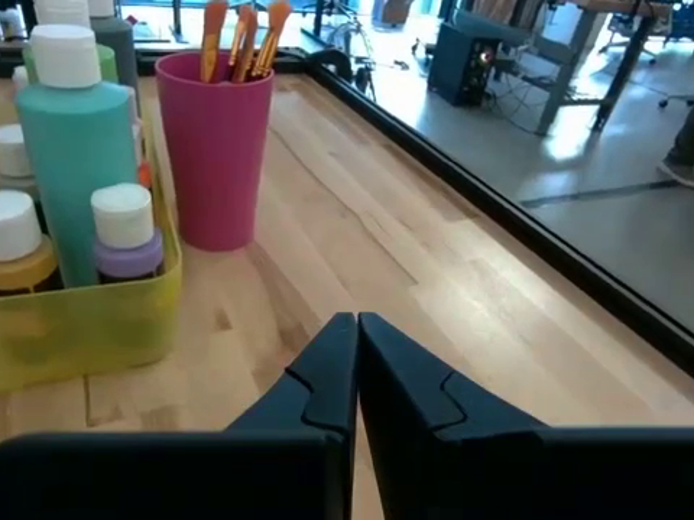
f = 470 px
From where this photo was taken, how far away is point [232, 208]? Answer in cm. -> 33.5 cm
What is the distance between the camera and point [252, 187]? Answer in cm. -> 33.6 cm
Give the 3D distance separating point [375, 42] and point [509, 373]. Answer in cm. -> 469.9 cm
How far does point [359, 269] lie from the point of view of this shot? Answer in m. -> 0.363 m
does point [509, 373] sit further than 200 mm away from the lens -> yep
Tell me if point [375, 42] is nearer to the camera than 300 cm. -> nope
